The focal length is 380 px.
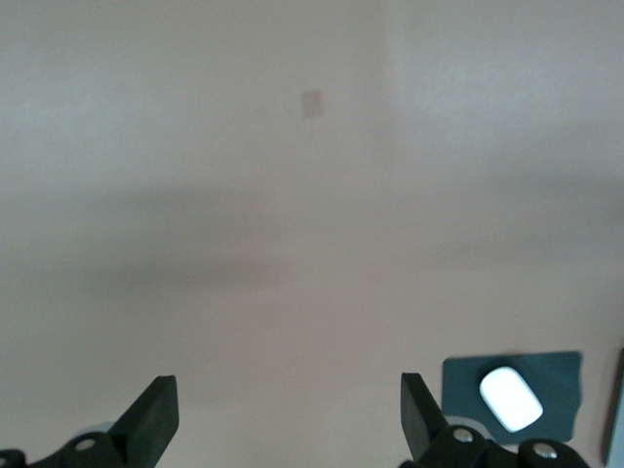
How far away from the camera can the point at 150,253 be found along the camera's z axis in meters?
0.49

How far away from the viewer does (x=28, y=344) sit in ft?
1.72

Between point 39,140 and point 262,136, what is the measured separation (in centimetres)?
27.2

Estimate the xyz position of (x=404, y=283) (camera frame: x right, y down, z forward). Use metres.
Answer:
(0.120, 0.061, 0.510)

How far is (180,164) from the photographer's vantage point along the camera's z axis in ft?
1.53

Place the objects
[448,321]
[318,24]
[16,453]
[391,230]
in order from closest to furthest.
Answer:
[16,453]
[318,24]
[391,230]
[448,321]

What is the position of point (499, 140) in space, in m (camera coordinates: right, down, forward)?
(0.229, -0.121, 0.465)

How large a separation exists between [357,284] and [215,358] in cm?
22.7

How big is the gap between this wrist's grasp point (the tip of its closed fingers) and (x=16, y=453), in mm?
94

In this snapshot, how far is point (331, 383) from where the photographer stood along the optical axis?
1.797ft

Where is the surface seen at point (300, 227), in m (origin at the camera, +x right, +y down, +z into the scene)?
(-0.018, -0.014, 0.489)

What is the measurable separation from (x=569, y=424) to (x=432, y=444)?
0.63 metres

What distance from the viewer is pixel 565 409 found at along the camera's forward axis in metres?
0.56

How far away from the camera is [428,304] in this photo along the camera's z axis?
519mm

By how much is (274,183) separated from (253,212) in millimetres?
45

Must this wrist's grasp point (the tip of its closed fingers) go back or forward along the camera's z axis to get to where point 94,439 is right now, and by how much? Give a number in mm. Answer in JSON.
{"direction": "back", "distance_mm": 59}

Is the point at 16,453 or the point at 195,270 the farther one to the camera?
the point at 195,270

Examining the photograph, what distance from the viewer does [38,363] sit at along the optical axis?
1.742 ft

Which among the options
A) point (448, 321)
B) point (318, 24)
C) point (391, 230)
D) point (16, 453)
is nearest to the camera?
point (16, 453)

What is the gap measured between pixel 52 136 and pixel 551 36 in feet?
1.98

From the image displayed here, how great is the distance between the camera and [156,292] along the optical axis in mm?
507

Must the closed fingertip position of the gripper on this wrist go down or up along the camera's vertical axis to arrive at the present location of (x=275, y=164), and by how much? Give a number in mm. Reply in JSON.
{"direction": "up", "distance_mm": 154}

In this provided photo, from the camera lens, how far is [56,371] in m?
0.54

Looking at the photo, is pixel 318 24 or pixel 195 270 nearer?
pixel 318 24

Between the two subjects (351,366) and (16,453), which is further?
(351,366)

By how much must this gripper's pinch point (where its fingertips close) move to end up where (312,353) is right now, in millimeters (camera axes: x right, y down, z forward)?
(7, 101, 370)

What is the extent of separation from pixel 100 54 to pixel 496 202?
51.2 cm
